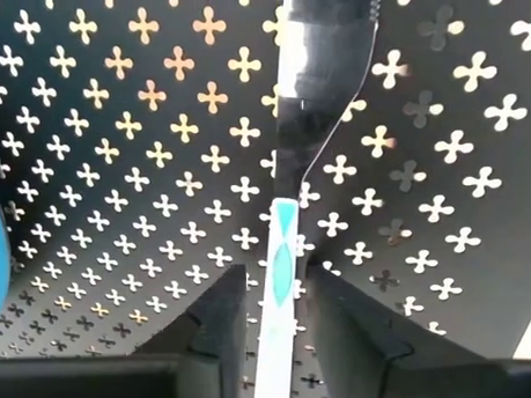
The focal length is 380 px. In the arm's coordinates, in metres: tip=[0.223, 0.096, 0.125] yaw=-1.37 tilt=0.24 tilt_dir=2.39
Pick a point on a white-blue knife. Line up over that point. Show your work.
White-blue knife: pixel (312, 105)
Where the gripper would land: (274, 277)
Offset right in the picture ≈ 0.007 m
Offset up in the picture ≈ 0.050 m
Picture right, in the arm's axes = (cos(yaw), sin(yaw)) = (cos(-1.37), sin(-1.37)) = (0.199, -0.980)
Picture up, in the arm's axes = (-sin(yaw), cos(yaw)) = (0.980, 0.199)
Move = offset right × picture right + offset up × picture up = 0.007 × (0.199, -0.980) + 0.050 × (0.980, 0.199) = (0.050, 0.003) m
Target = tip + move = (0.223, 0.096) + (0.050, 0.003) = (0.273, 0.099) m
Length of the move = √(0.050² + 0.003²) = 0.050 m
Lined up before the move (within 0.02 m)? 0.050 ≥ 0.02, so no
